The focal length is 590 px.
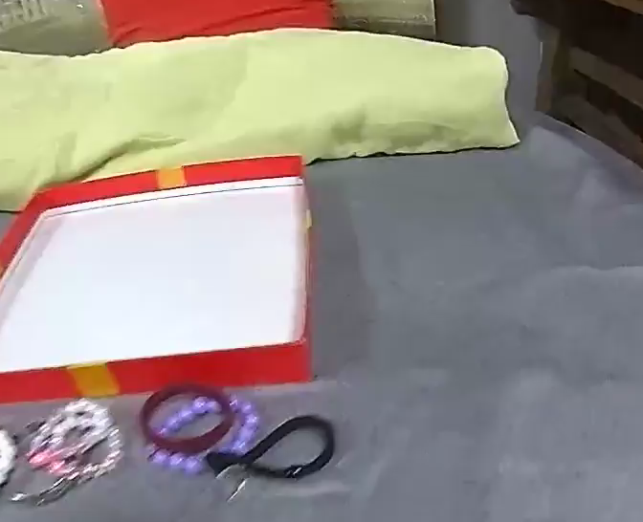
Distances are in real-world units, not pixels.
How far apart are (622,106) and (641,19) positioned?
20.3 cm

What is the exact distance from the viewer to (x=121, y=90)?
605 millimetres

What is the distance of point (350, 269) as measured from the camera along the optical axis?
0.445 metres

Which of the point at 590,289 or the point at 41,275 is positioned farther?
the point at 41,275

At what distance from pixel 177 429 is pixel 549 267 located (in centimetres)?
30.7

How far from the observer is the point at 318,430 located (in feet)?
1.021

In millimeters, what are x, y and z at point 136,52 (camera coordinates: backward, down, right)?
(-829, -330, -260)

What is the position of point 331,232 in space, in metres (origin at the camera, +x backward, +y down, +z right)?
(-0.489, -0.024, 0.009)

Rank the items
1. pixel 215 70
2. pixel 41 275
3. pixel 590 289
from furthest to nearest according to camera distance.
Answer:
pixel 215 70 > pixel 41 275 > pixel 590 289

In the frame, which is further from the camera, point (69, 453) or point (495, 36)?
point (495, 36)

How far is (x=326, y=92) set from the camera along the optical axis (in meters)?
0.599

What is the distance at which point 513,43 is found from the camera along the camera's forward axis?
3.741 ft

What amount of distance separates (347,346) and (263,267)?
104 mm

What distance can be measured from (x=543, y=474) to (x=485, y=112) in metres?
0.418

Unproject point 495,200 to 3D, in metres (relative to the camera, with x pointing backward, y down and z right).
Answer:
(-0.536, -0.062, 0.162)

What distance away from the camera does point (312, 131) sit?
58.6 centimetres

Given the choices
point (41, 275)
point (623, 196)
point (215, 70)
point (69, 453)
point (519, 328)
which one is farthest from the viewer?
point (215, 70)

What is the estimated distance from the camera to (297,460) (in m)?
0.295

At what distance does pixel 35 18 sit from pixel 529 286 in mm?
1082

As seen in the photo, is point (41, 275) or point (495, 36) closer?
point (41, 275)

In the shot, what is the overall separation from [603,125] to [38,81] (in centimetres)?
98.3

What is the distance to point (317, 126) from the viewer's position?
1.918 ft

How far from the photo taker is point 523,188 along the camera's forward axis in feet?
1.821
